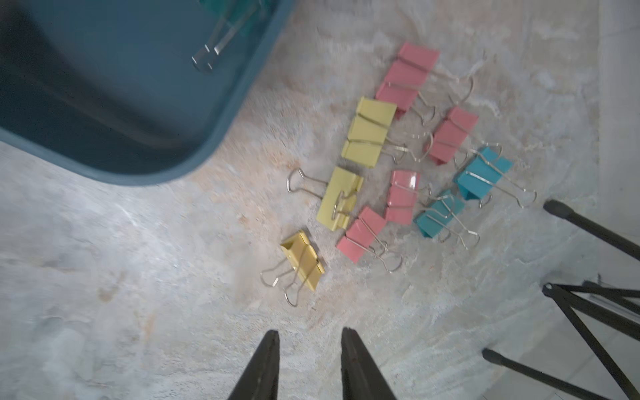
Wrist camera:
Prompt: Camera-to-point at <234, 377> range?
Response: About 9.5 inches.

Prompt: Camera-to-point at <348, 25> range?
Response: About 7.1 inches.

Prompt: Camera-to-point at <166, 109> range?
Response: About 6.2 inches.

Prompt: Camera-to-point at <194, 194> range?
Response: About 7.1 inches.

